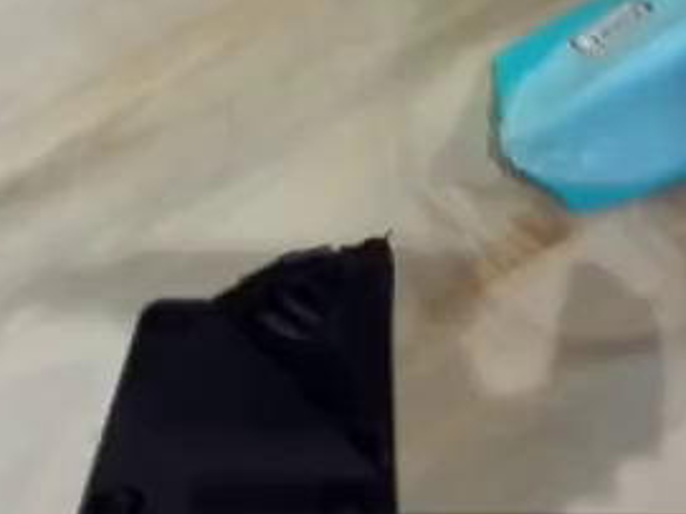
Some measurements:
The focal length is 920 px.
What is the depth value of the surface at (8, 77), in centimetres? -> Approximately 37.1 centimetres.
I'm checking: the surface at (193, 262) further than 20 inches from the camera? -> No.
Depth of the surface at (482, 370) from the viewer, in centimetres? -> Approximately 37.4 centimetres.
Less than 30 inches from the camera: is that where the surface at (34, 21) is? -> Yes.
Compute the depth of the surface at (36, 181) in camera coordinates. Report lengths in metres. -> Approximately 0.369 metres.
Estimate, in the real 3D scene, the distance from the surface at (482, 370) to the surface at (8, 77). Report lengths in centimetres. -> Approximately 22.2 centimetres.
